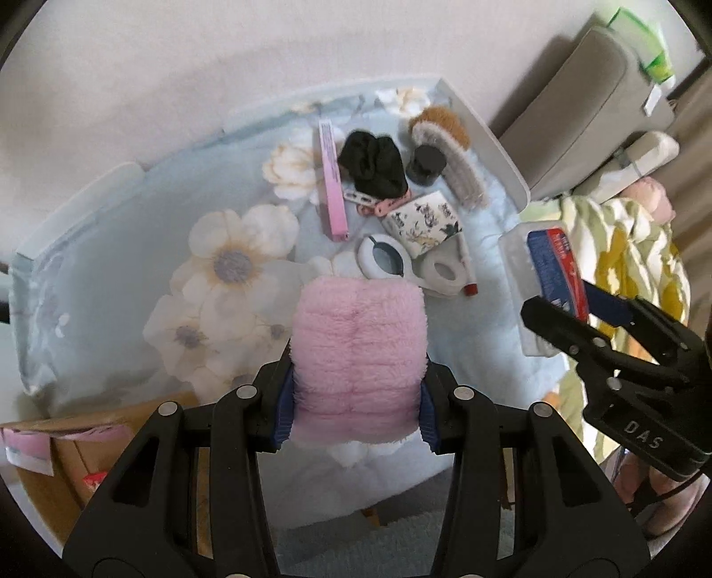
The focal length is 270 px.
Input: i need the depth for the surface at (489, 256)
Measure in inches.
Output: 10.7
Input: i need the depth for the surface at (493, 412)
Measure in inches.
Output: 2.7
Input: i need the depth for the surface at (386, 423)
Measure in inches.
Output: 3.7
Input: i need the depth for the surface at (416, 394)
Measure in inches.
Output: 3.7
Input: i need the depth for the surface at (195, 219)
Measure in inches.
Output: 9.5
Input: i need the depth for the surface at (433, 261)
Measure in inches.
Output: 10.0
